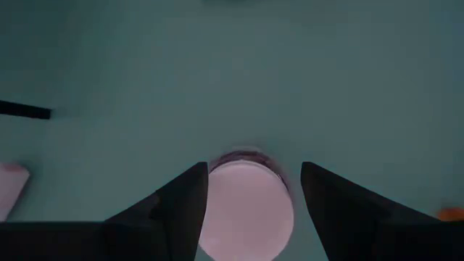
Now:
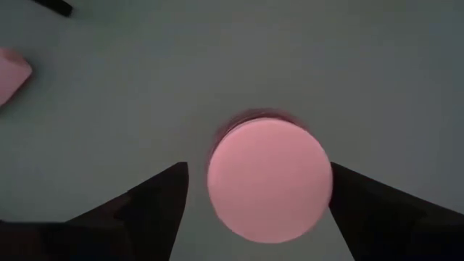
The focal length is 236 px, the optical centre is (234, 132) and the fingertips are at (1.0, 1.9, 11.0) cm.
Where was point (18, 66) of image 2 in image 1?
[17, 172]
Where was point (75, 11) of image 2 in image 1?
[53, 112]
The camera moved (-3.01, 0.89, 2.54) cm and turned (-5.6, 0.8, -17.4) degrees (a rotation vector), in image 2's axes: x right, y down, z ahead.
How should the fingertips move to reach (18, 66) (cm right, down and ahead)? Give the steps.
In image 1: (17, 172)
Lens distortion: small, but the shift is too small to rely on once the turn is undone
Estimated depth: about 19.4 cm
Right of the camera: about -18.0 cm
Down from the camera: about -5.5 cm
Offset = (right, down, depth) - fingertips = (-18.0, -5.5, 19.4) - (1.0, 1.9, 11.0) = (-19.0, -7.4, 8.4) cm
Is that point where the fingertips would close? no
